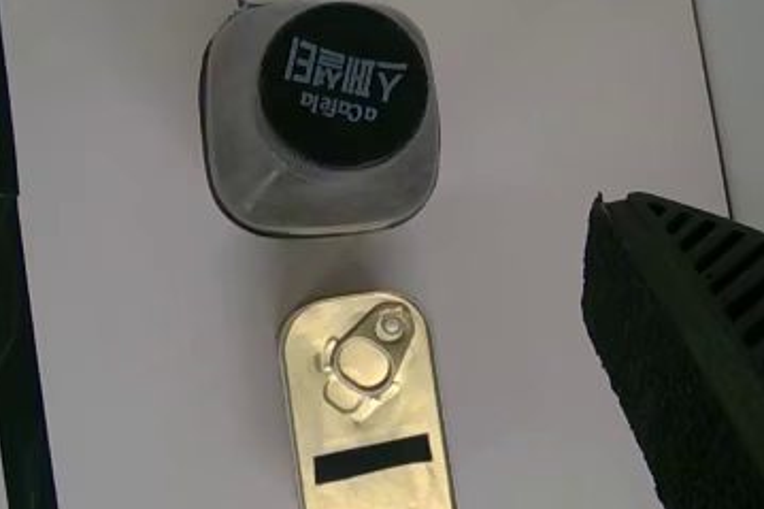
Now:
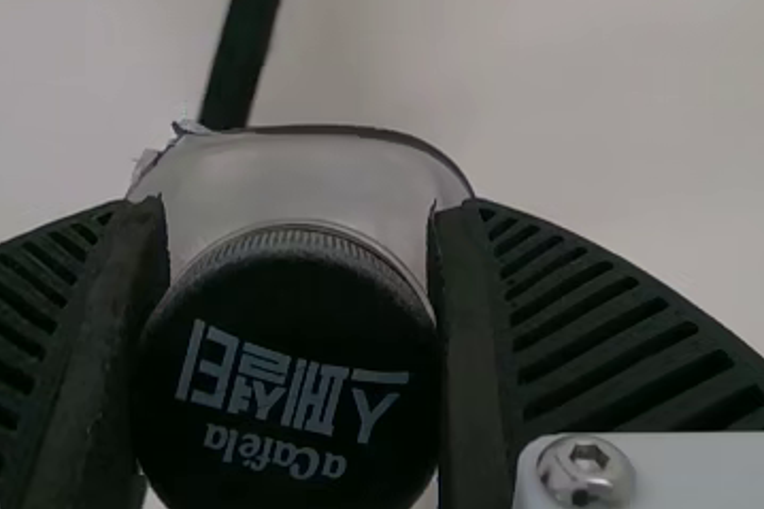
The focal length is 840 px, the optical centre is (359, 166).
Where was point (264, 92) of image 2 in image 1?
out of view
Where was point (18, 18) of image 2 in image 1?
out of view
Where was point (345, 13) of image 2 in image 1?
out of view
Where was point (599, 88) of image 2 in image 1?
out of view
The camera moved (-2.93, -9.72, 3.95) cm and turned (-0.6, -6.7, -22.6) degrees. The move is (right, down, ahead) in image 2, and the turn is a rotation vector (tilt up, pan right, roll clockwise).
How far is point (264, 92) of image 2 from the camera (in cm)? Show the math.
In image 1: out of view, so can't triangulate
Depth ≈ 31.1 cm
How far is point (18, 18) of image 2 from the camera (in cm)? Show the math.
In image 1: out of view, so can't triangulate
Depth ≈ 30.8 cm
